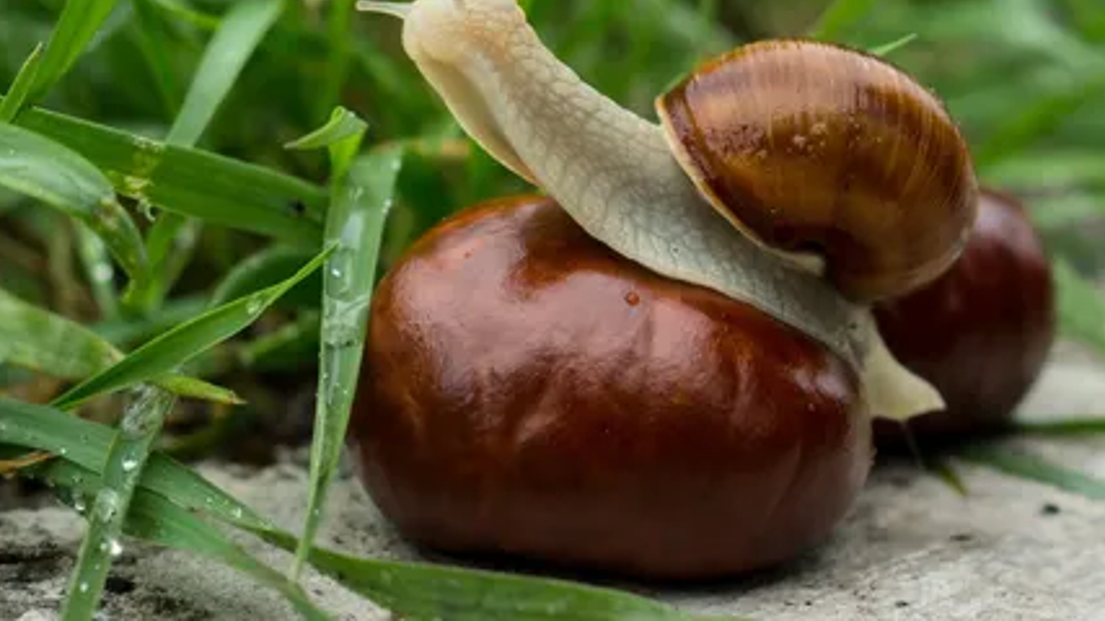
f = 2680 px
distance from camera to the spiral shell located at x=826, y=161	16.6 centimeters
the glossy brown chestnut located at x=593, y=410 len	3.1 centimeters
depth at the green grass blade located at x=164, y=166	17.1 centimeters
